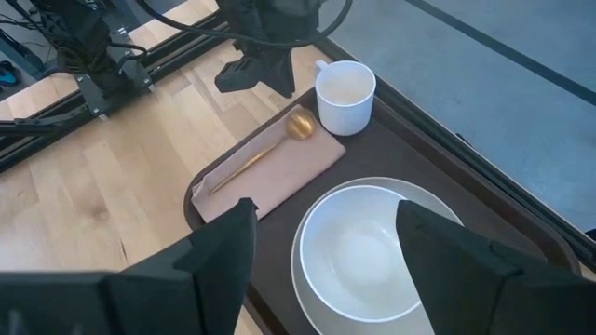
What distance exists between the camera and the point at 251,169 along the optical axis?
48.2cm

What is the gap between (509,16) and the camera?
1.775m

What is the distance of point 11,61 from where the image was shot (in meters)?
1.835

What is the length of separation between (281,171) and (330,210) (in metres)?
0.130

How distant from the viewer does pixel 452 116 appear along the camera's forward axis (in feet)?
4.862

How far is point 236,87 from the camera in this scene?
35.8 centimetres

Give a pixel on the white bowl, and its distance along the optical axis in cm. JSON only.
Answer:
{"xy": [358, 257], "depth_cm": 38.3}

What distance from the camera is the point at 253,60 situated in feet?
1.156

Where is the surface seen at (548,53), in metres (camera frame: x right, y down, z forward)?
(1.361, -0.611, 1.597)

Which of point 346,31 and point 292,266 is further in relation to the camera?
point 346,31

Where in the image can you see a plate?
(425, 200)

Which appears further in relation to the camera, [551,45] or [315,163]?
[551,45]

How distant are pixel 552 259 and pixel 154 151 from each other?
61.2 centimetres

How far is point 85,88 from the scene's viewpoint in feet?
1.890

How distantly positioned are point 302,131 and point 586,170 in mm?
1447

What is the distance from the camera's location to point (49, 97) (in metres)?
0.611

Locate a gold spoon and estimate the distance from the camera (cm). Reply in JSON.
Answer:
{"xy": [301, 125], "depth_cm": 50.0}

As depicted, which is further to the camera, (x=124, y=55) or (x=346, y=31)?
(x=346, y=31)

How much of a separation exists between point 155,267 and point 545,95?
1.935 metres

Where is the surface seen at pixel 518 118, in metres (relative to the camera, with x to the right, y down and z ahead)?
(1.072, -0.231, 1.428)
